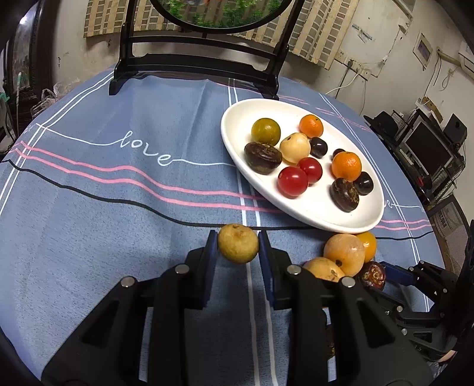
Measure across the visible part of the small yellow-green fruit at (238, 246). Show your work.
Real size: about 2.7 cm
Edges: (237, 224), (239, 264)
Apparent size = sqrt((239 - 237)^2 + (264 - 224)^2) = 40 px
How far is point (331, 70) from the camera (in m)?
0.851
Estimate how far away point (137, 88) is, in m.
0.274
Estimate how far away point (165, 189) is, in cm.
16.0
